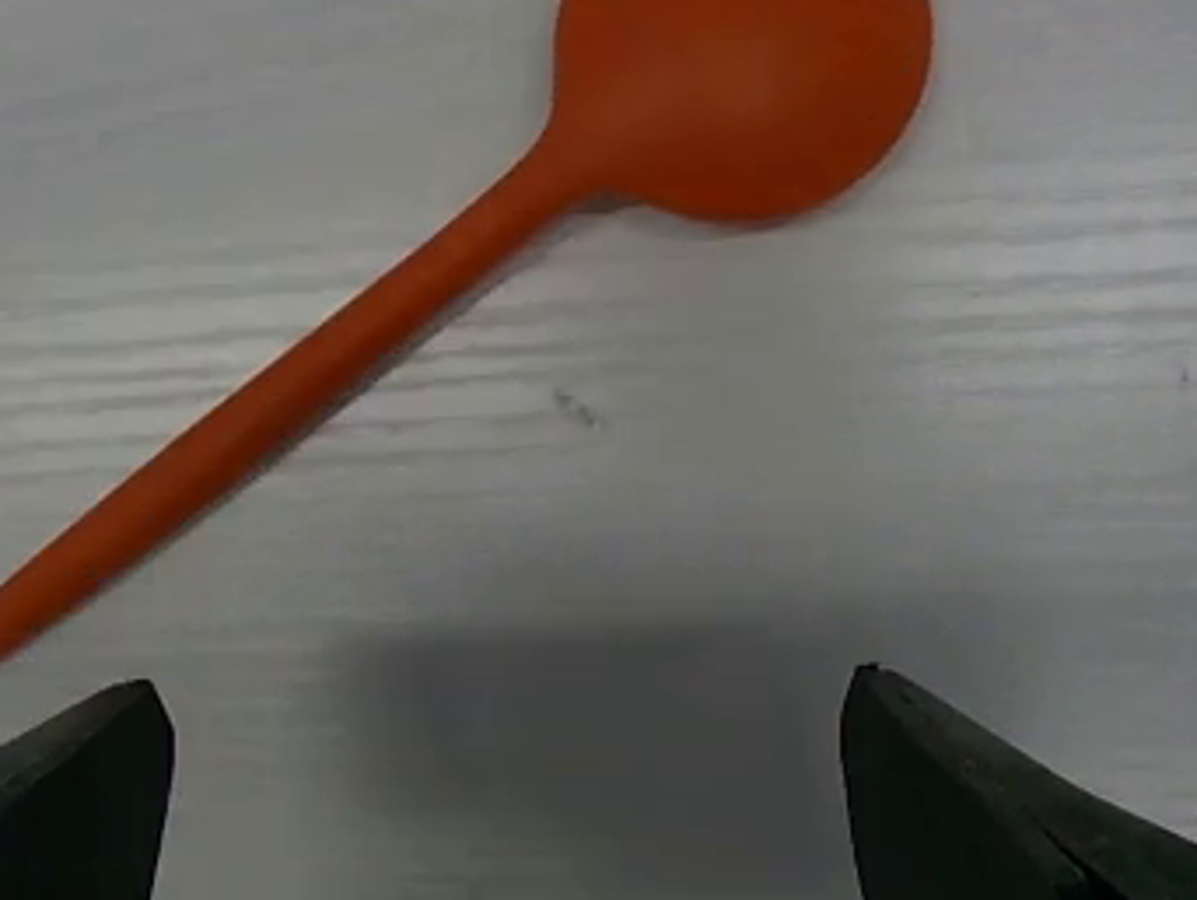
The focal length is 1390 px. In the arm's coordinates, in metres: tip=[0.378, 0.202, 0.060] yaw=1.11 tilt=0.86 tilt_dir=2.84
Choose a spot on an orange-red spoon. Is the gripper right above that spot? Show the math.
Orange-red spoon: at (743, 33)
Going straight down, the gripper lands at: (559, 672)
Error right in the image ~ 0.024 m
Error up in the image ~ 0.077 m
Image right, in the arm's axes = (cos(yaw), sin(yaw)) = (cos(1.11), sin(1.11)) = (0.445, 0.896)
Image up, in the arm's axes = (-sin(yaw), cos(yaw)) = (-0.896, 0.445)
Move = error right * image right + error up * image up = 0.024 * (0.445, 0.896) + 0.077 * (-0.896, 0.445) = (-0.058, 0.056) m
New position = tip + move = (0.378, 0.202) + (-0.058, 0.056) = (0.320, 0.258) m
Length of the move = sqrt((-0.058)**2 + 0.056**2) = 0.081 m
Lined up (within 0.02 m)? 0.081 >= 0.02, so no
